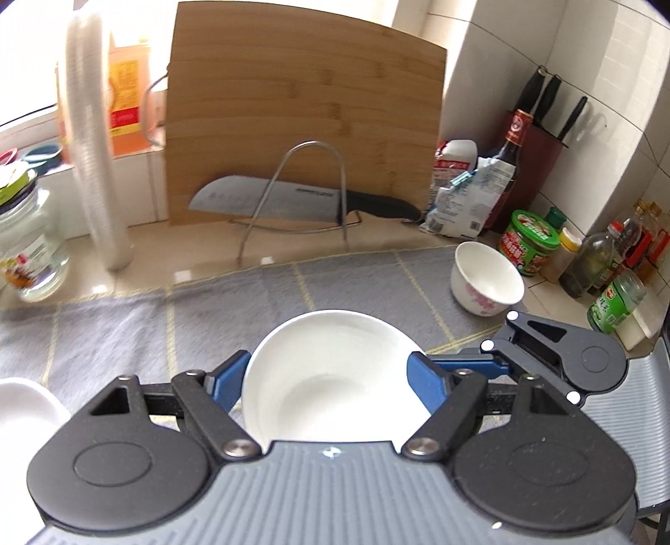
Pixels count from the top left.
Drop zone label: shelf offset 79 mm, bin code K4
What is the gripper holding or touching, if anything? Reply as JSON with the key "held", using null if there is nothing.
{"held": "white bowl"}

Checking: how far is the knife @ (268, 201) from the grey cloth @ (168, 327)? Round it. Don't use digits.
seven inches

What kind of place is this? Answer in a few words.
A kitchen counter

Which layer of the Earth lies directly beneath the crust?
The mantle

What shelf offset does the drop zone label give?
The label gives a shelf offset of 79 mm.

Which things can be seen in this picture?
There are white bowls, a wooden cutting board, a cleaver, a knife block, a grey cloth, and various bottles and jars, along with the gripper.

